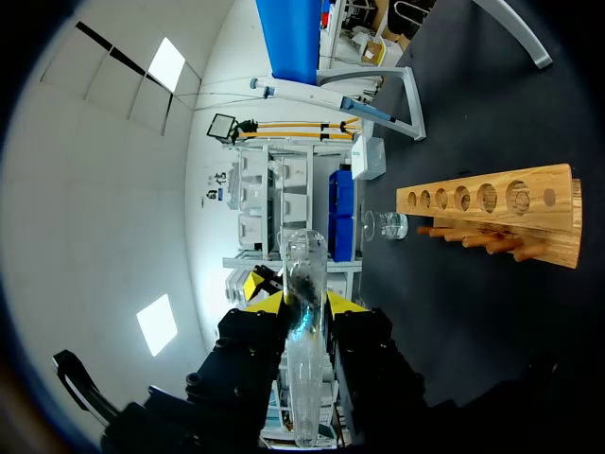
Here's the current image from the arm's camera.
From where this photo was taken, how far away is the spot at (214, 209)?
237 centimetres
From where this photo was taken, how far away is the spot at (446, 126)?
22 centimetres
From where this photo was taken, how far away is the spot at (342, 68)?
28 centimetres
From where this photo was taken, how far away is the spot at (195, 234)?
241 centimetres
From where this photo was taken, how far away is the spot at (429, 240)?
30 centimetres
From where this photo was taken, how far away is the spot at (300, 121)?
226 centimetres
